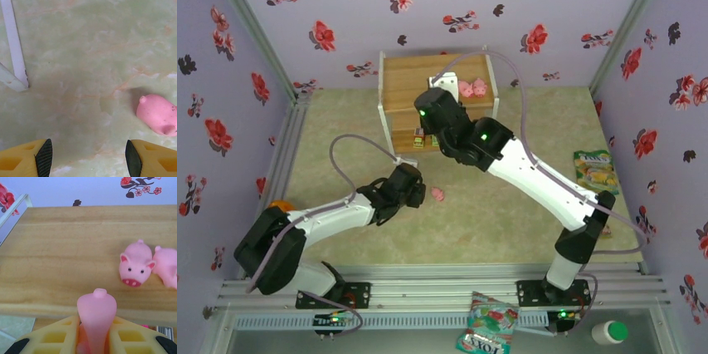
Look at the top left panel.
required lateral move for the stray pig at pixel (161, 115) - Right.
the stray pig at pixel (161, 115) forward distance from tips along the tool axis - 4.9cm.
